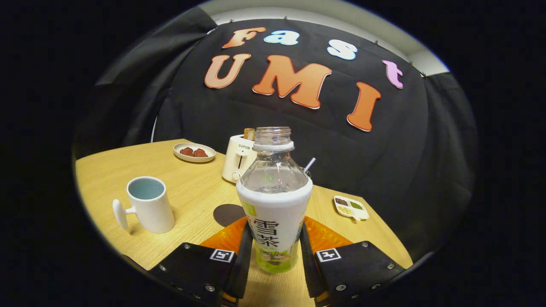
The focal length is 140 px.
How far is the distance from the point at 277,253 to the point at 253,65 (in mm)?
807

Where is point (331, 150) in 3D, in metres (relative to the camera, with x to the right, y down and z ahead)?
(0.245, -0.045, 0.598)

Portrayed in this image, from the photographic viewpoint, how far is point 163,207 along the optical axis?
0.482 ft

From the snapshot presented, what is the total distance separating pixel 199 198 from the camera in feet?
0.923

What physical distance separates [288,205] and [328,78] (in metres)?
0.679

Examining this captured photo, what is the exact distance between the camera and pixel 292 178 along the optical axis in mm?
91

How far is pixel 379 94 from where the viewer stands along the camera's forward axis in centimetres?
49.6

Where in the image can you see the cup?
(149, 204)

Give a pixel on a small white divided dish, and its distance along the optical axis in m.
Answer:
[352, 207], 0.436 m

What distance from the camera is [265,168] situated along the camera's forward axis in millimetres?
92

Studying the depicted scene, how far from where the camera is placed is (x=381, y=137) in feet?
1.782

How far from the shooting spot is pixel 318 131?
585 millimetres

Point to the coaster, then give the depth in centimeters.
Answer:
[227,214], 26.7 centimeters

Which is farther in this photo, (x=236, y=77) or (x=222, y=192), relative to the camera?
(x=236, y=77)

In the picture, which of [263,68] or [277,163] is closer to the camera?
[277,163]

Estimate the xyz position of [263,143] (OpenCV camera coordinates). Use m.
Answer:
(-0.008, -0.012, 0.090)

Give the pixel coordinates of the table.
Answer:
[106, 170]

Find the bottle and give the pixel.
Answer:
[274,200]

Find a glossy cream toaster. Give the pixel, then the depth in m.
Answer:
(236,160), 0.373 m

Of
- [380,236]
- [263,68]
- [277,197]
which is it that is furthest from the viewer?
[263,68]

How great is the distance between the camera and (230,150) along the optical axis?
0.375 metres

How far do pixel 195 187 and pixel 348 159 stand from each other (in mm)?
623

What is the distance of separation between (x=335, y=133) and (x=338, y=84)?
27.9 cm
